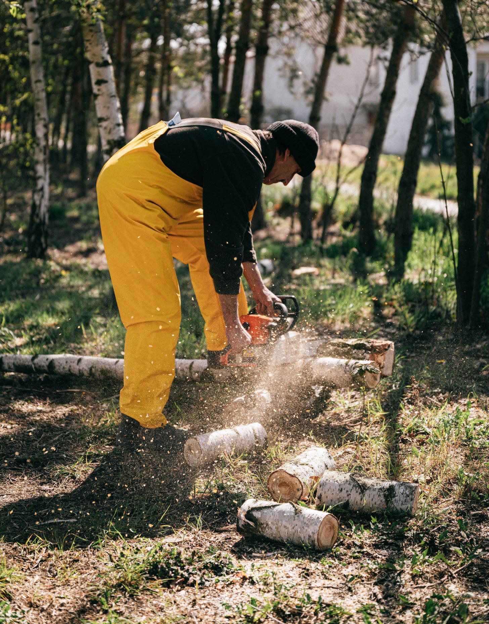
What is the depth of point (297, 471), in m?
2.74
